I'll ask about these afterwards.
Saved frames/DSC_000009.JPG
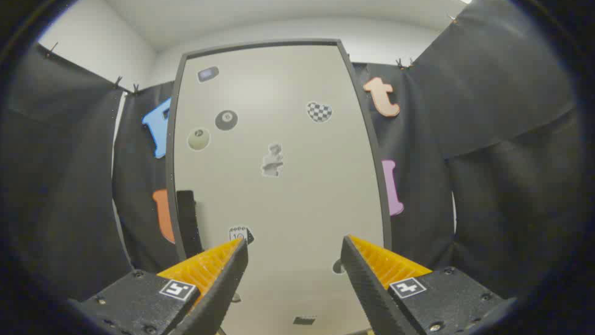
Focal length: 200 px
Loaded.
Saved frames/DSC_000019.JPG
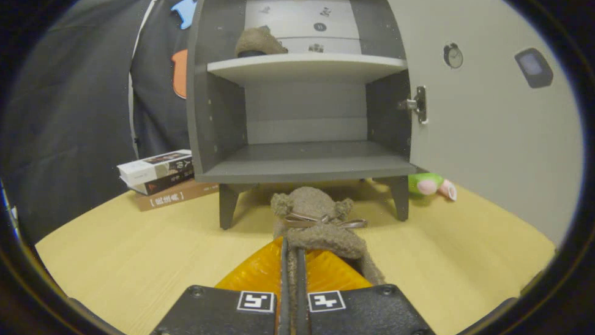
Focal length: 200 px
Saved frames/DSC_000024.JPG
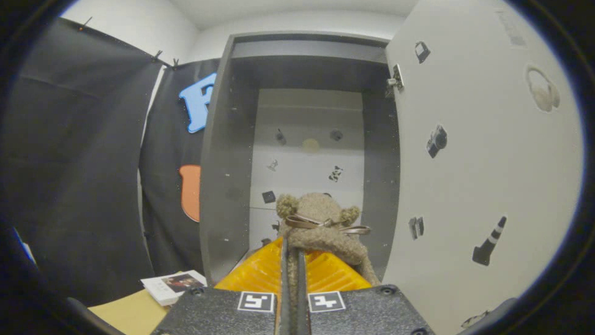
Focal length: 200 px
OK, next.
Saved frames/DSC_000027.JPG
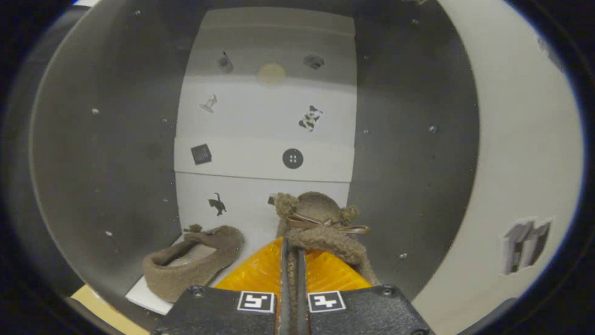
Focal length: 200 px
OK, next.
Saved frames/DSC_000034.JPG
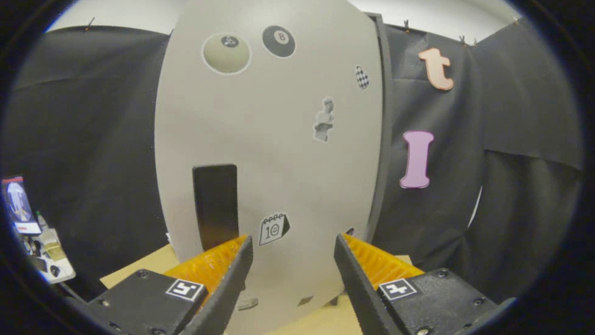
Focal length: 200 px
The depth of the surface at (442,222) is 79cm.
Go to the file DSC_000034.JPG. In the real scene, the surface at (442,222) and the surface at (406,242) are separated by 23cm, point to point.
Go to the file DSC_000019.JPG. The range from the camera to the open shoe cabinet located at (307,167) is 30cm.
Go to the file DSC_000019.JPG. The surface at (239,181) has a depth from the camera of 28cm.
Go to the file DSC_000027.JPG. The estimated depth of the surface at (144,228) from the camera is 23cm.
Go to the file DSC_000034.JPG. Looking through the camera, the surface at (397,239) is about 88cm away.
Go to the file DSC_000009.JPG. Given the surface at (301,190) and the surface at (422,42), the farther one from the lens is the surface at (422,42).
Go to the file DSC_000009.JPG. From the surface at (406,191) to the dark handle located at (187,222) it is 93cm.
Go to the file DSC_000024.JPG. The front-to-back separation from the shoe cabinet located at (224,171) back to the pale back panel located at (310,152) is 21cm.
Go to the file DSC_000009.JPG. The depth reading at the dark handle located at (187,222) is 28cm.
